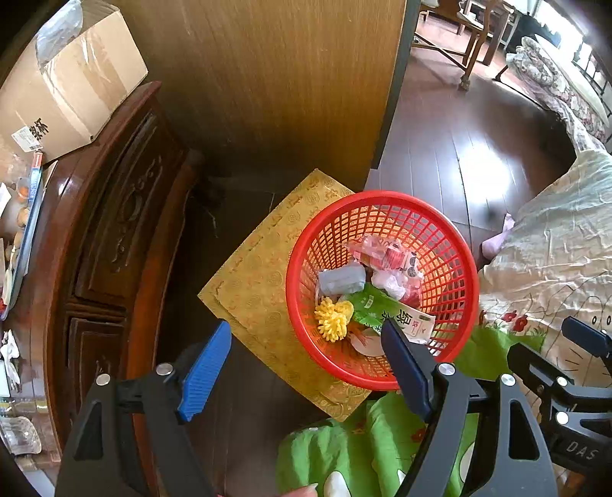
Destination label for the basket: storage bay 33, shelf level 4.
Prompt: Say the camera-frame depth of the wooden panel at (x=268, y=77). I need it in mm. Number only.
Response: 323

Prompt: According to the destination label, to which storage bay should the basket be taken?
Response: Storage bay 33.

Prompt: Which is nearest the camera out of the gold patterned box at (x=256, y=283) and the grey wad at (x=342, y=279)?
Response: grey wad

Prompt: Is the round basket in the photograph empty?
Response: No, it contains several items.

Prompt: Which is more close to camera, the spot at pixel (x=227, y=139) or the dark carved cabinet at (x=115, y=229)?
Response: dark carved cabinet at (x=115, y=229)

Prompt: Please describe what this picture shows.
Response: A red plastic basket holding wrappers and a yellow flower-like object rests on a gold patterned surface, between a dark carved wooden cabinet and patterned fabrics, with dark robotic grippers visible at the lower edge.

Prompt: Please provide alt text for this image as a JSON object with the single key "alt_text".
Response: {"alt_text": "Robot grippers near a red plastic basket of small items in a room with dark flooring and a carved wooden cabinet"}

